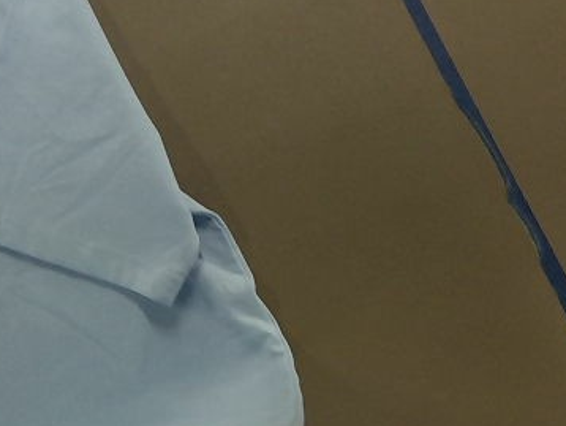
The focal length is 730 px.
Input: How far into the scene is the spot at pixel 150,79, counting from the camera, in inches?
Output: 19
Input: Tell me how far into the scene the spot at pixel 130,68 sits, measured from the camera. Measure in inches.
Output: 19
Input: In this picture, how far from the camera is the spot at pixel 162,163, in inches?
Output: 18
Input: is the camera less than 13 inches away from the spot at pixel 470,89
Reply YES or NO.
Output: NO
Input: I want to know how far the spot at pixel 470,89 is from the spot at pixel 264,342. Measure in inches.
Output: 8
